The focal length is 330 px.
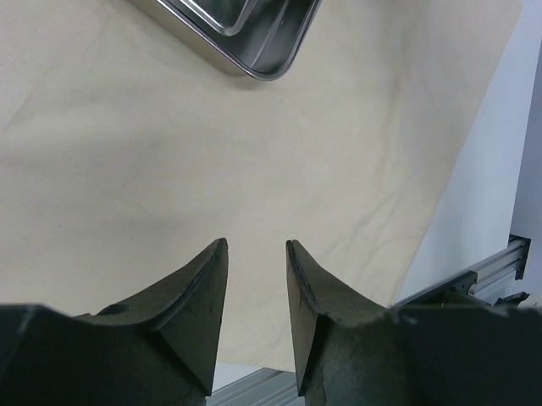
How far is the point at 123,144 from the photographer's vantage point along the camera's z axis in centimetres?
23.4

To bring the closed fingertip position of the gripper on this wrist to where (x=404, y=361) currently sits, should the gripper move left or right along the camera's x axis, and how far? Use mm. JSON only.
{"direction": "right", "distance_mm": 17}

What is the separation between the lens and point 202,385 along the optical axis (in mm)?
92

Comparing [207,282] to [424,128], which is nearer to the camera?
[207,282]

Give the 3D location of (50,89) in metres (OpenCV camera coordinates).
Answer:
(-0.136, -0.073, 0.204)

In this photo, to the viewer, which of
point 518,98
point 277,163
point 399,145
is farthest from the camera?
point 518,98

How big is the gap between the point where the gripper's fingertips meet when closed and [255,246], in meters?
0.17

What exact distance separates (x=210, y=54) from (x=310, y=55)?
0.353 ft

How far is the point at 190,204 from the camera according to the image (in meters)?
0.27

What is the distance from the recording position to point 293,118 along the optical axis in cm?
31.0

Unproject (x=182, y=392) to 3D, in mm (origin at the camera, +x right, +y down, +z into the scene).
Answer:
(-19, 42, 74)

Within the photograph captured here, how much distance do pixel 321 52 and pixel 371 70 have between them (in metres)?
0.07

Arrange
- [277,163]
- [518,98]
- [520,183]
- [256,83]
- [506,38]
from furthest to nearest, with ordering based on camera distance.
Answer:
[520,183]
[518,98]
[506,38]
[277,163]
[256,83]

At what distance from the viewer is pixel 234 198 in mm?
292

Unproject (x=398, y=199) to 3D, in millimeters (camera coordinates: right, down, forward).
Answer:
(164, -10, 422)

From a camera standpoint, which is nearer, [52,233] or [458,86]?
[52,233]

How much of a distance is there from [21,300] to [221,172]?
6.54 inches

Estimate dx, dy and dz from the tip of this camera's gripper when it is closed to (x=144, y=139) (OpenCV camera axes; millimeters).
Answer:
(-86, -66, 92)

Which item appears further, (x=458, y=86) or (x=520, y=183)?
(x=520, y=183)

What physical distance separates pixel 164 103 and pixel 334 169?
0.603ft

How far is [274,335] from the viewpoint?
34.9 centimetres

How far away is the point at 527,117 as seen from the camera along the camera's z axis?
0.60m

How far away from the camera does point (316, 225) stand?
1.155 feet

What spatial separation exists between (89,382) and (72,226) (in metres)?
0.22

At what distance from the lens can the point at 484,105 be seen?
1.643 ft

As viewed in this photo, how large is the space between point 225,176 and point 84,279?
132 millimetres

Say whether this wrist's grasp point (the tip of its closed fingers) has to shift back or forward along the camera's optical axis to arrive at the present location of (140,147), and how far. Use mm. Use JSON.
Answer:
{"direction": "forward", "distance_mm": 91}
